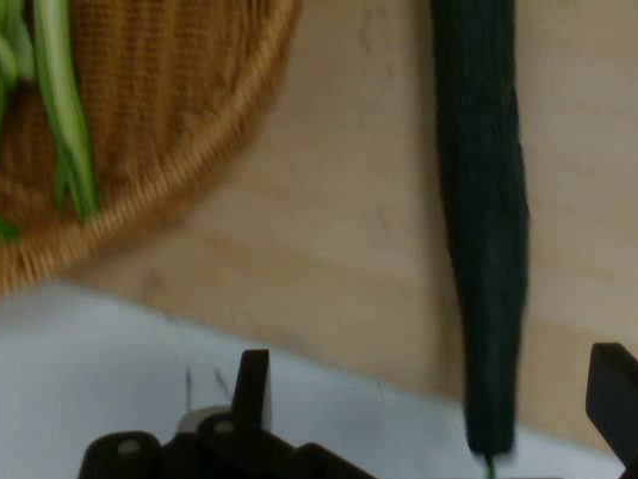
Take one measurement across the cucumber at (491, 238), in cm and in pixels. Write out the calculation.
Physical span ≈ 3.2 cm
Edge pixels: (448, 241), (529, 236)
Span in pixels = sqrt((529 - 448)^2 + (241 - 236)^2) = 81 px
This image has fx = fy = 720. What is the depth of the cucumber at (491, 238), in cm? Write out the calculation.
Depth = focal length * physical span / span in pixels = 720 * 3.2 / 81 = 28.4 cm
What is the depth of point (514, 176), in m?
0.30
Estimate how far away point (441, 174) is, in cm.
31.1
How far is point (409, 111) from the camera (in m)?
0.34
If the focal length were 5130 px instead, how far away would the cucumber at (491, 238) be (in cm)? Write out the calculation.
Depth = focal length * physical span / span in pixels = 5130 * 3.2 / 81 = 202.7 cm
